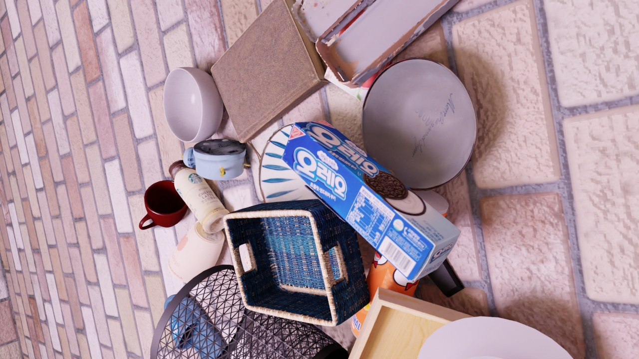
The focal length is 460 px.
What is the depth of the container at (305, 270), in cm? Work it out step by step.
Edge pixels: (233, 262), (362, 262)
Physical span ≈ 17.1 cm
Apparent span = 362 - 233 = 129 px
Depth = focal length * physical span / apparent span = 460 * 17.1 / 129 = 61.0 cm
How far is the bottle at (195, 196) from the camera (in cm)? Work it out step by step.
Edge pixels: (174, 162), (222, 229)
Physical span ≈ 15.9 cm
Apparent span = sqrt((222 - 174)^2 + (229 - 162)^2) = 82 px
Depth = focal length * physical span / apparent span = 460 * 15.9 / 82 = 89.2 cm
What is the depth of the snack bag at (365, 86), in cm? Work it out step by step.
Edge pixels: (367, 9), (324, 75)
Physical span ≈ 10.1 cm
Apparent span = sqrt((367 - 324)^2 + (75 - 9)^2) = 79 px
Depth = focal length * physical span / apparent span = 460 * 10.1 / 79 = 58.8 cm
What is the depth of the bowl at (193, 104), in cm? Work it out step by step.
Edge pixels: (193, 67), (193, 143)
Physical span ≈ 13.6 cm
Apparent span = 143 - 67 = 76 px
Depth = focal length * physical span / apparent span = 460 * 13.6 / 76 = 82.3 cm
